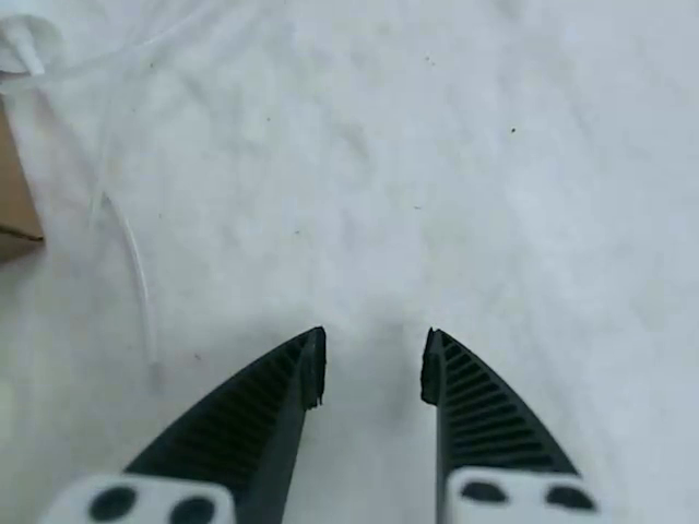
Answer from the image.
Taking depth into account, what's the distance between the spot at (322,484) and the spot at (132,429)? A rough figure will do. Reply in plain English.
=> About 7cm.
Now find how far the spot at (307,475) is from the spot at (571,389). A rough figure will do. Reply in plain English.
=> Approximately 10cm.
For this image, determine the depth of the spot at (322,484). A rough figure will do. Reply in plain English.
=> About 18cm.
